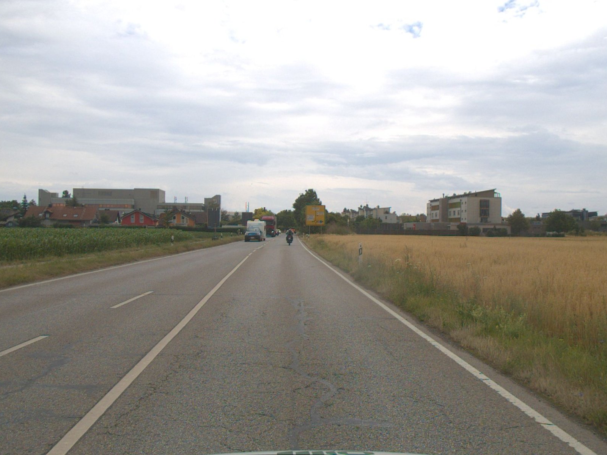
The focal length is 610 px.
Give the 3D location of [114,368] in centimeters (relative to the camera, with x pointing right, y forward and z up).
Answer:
(-204, 658, -145)

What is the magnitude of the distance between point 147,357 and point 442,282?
7.75 m

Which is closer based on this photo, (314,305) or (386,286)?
(314,305)

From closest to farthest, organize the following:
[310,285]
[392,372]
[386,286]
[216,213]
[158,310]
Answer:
[392,372], [158,310], [386,286], [310,285], [216,213]

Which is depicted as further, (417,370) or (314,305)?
(314,305)

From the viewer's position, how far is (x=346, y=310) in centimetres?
1189

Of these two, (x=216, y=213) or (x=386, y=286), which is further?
(x=216, y=213)

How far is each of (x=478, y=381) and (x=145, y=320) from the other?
579cm

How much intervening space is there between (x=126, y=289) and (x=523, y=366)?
1076cm

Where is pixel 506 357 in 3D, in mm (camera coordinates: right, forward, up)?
(2421, 7363, -1478)

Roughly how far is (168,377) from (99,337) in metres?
2.50

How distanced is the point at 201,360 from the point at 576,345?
4306mm

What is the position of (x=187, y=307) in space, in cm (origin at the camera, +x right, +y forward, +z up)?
(-223, 1173, -147)

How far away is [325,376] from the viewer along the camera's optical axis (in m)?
6.55

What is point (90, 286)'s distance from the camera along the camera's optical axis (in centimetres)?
1604

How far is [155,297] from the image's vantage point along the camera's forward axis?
523 inches

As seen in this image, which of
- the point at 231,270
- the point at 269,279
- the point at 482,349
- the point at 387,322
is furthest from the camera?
the point at 231,270

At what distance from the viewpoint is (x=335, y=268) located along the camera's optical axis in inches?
993

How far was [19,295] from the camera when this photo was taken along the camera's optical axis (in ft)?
46.4

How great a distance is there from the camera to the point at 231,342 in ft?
27.5

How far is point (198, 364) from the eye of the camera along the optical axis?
6977 millimetres

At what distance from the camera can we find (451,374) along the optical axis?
6.69 meters

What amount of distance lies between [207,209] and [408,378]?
195 ft
